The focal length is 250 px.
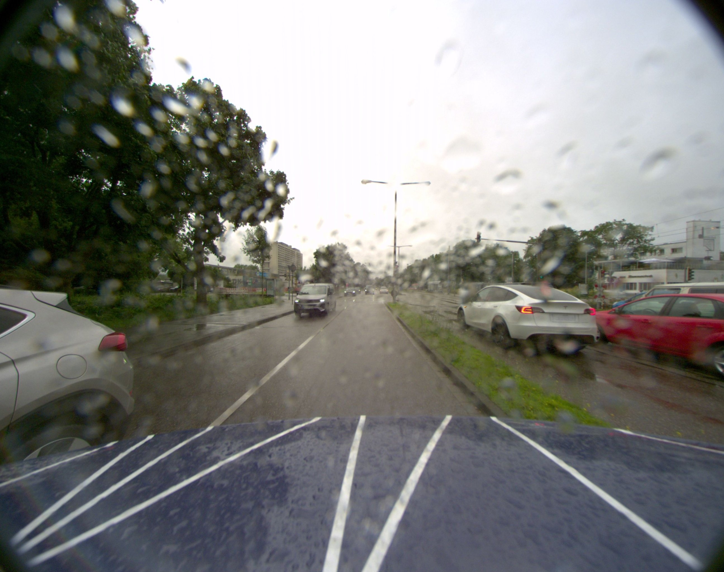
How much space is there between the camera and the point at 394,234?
2047 cm

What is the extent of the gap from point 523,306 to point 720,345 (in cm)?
296

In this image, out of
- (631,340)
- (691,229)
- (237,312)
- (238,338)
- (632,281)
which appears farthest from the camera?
(691,229)

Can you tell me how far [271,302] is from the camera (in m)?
22.2

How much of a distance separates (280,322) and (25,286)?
80.4 ft

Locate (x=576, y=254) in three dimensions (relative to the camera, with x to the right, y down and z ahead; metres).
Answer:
(52.15, -8.47, 62.27)

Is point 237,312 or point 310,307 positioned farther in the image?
point 237,312

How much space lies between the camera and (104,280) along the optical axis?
2695cm

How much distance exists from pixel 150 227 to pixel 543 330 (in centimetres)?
1367

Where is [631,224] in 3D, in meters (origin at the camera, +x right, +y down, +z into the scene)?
(68.57, -16.29, 65.01)

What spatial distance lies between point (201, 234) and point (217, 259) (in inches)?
119

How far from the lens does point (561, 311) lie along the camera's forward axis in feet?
16.8

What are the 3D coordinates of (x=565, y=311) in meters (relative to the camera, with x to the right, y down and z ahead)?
(4.04, 0.46, 5.08)

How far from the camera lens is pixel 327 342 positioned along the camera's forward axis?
7.72 metres

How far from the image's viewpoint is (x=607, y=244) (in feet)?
220

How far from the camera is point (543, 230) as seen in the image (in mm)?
69145

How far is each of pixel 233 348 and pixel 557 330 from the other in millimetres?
7819

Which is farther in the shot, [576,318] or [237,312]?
[237,312]

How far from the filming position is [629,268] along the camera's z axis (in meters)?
57.3

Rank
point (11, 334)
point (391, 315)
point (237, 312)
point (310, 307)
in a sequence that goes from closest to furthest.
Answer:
1. point (11, 334)
2. point (310, 307)
3. point (391, 315)
4. point (237, 312)

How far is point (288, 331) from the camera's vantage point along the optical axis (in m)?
10.0

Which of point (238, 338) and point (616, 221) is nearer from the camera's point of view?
point (238, 338)

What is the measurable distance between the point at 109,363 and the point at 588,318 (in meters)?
7.23
